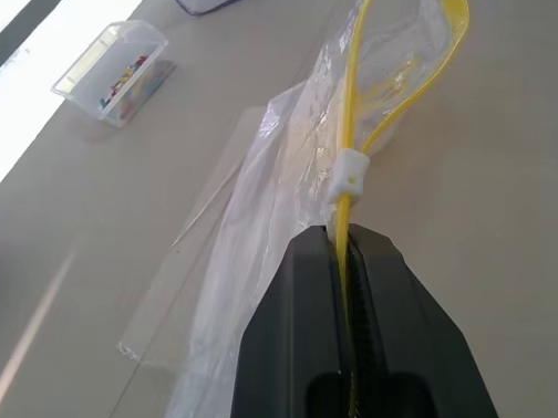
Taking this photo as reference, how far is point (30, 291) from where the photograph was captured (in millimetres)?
336

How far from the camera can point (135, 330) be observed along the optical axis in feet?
0.793

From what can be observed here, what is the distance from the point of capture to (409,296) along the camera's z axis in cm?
6.7

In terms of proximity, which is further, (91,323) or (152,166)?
(152,166)

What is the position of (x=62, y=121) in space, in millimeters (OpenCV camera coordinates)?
(-254, -103, 514)

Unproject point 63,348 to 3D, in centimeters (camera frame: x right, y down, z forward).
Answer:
(-13.3, 8.7, 27.1)

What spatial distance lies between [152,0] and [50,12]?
0.736ft

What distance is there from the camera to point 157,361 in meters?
0.219

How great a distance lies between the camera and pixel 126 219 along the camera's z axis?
314mm

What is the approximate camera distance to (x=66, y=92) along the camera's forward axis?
0.433m

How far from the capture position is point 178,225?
273 millimetres

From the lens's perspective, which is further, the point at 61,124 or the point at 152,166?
the point at 61,124

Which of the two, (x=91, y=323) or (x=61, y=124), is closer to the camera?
(x=91, y=323)

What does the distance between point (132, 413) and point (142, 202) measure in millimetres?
148

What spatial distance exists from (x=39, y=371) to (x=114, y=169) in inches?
6.61

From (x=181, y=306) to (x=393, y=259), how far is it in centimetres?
17.7

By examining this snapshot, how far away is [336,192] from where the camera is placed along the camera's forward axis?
8.7cm
